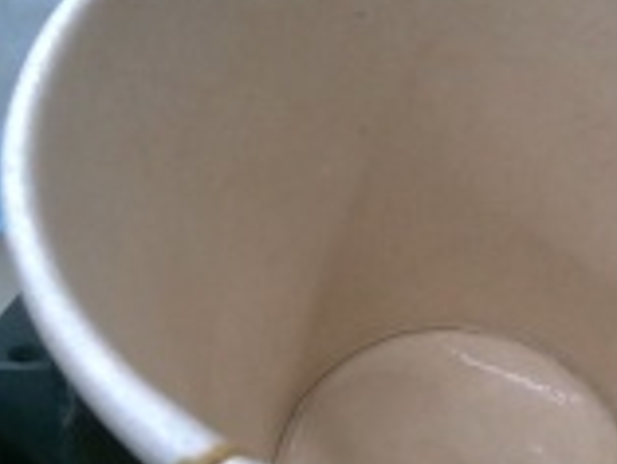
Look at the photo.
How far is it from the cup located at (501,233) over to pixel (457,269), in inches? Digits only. 0.5
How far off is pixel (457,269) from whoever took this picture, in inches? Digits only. 5.7
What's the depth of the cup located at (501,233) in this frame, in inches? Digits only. 5.3
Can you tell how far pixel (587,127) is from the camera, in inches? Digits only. 4.2
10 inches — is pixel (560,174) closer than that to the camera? yes
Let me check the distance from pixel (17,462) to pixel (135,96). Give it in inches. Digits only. 1.4
